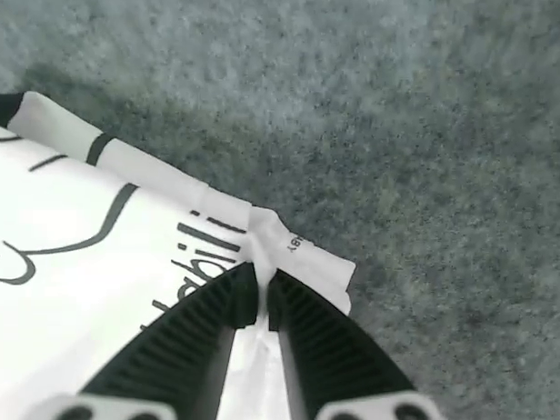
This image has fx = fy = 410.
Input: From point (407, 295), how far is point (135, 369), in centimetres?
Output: 13.2 cm.
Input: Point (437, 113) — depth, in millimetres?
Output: 159 mm.
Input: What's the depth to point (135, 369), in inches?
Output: 3.3 in.
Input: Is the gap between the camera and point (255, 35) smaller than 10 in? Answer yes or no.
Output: Yes.
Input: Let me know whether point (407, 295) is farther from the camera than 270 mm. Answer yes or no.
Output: No.
